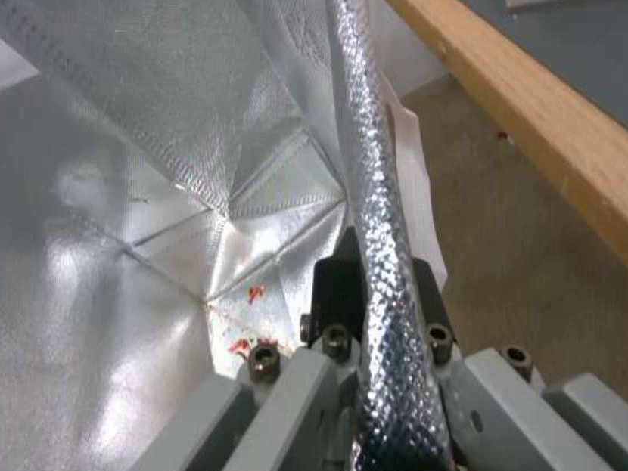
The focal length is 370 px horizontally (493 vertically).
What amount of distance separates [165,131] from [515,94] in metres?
0.234

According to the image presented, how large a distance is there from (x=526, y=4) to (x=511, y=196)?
36.61 inches

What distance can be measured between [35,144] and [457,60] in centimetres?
29.2

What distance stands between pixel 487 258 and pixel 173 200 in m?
0.940

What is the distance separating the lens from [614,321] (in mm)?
813

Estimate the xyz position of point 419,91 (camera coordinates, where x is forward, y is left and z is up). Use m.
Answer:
(1.512, -0.445, 0.454)

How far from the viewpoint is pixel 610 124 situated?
189 millimetres

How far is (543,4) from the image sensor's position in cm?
27.6

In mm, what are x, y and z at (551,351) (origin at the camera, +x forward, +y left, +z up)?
(822, -558, -205)

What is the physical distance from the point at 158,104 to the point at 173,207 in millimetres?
65

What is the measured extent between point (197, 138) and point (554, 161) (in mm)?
228

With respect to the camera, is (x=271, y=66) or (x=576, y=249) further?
(x=576, y=249)

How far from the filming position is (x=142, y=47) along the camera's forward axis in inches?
8.60

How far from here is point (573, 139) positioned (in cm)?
19.1

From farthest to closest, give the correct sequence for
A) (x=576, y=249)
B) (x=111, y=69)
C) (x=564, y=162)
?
(x=576, y=249) → (x=111, y=69) → (x=564, y=162)

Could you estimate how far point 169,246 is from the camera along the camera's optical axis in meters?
0.296

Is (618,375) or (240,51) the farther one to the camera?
(618,375)

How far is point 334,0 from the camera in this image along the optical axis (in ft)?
0.452

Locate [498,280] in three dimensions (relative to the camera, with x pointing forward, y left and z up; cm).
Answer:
(96.0, -50.0, -9.3)

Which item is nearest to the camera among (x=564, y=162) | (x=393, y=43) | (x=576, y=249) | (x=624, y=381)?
(x=564, y=162)

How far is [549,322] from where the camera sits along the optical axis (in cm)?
85.9

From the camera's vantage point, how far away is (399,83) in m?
1.482

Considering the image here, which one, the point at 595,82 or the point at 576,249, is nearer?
the point at 595,82
